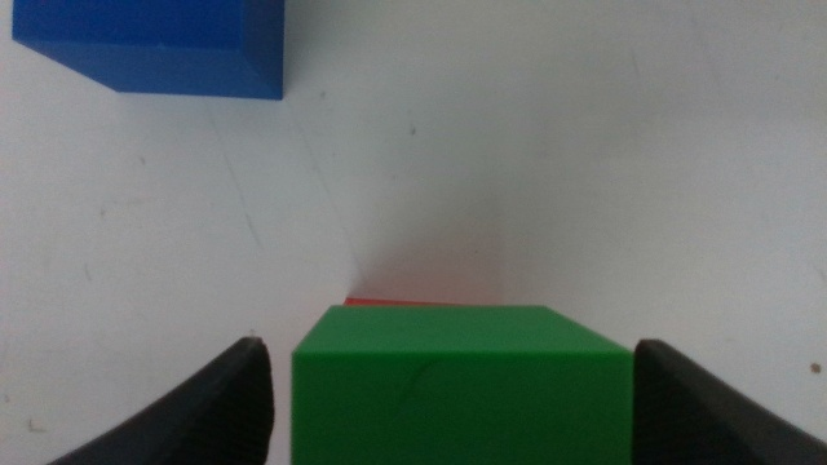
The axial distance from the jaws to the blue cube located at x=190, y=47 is 3 cm.
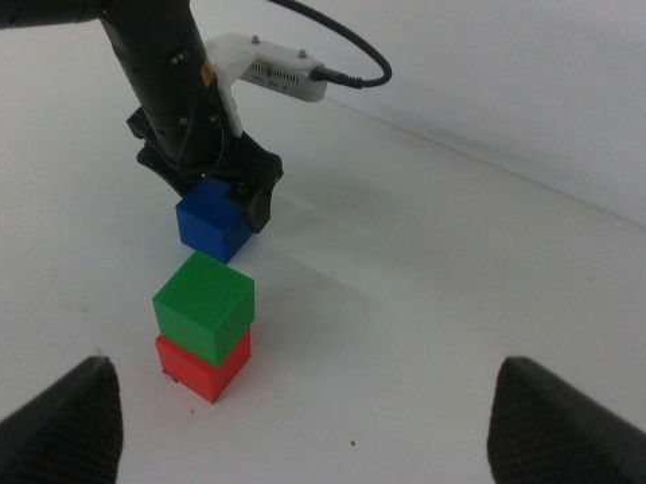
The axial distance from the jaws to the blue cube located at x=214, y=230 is 38 cm.
